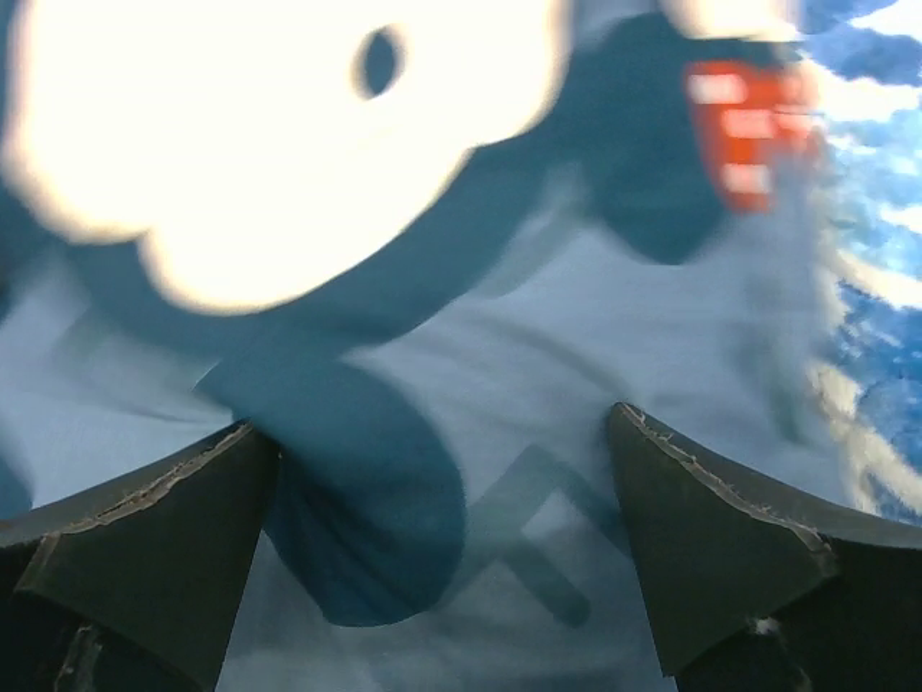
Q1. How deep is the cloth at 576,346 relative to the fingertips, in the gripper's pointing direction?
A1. Approximately 2.1 centimetres

